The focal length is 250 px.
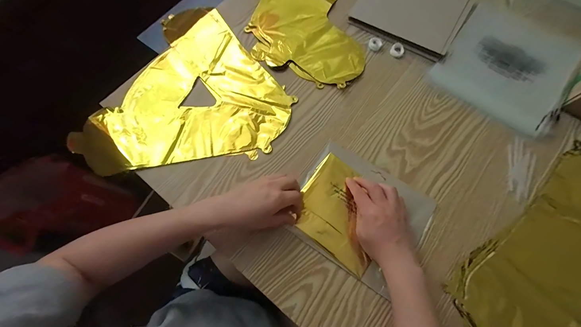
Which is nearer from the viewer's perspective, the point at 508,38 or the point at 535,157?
the point at 535,157

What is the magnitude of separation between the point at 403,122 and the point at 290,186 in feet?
0.790

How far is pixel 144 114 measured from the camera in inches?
17.44

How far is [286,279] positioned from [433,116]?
0.367 m

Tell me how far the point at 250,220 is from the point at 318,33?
0.397 metres

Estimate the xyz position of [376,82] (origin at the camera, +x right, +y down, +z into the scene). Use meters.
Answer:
(0.161, -0.150, 0.466)

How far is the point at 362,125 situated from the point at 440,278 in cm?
25.8

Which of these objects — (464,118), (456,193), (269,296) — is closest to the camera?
(269,296)

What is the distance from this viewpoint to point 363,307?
1.124 feet

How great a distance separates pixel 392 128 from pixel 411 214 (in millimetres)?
149

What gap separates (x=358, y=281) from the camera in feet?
1.154

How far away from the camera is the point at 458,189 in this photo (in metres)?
0.398

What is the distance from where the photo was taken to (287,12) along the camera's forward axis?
526 millimetres

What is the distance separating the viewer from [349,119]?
1.452ft

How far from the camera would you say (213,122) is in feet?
1.450

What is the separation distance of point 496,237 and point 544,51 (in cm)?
38.0

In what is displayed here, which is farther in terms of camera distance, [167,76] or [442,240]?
[167,76]

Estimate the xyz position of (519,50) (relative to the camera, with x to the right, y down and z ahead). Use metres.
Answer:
(0.438, -0.216, 0.478)

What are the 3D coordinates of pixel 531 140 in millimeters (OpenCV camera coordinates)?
(402, -38, 419)

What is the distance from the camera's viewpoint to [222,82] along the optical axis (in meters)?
0.470

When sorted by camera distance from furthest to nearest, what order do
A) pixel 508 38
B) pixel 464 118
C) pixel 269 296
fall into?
pixel 508 38 → pixel 464 118 → pixel 269 296

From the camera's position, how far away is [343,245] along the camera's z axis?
0.366 m

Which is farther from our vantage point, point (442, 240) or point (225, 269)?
point (225, 269)
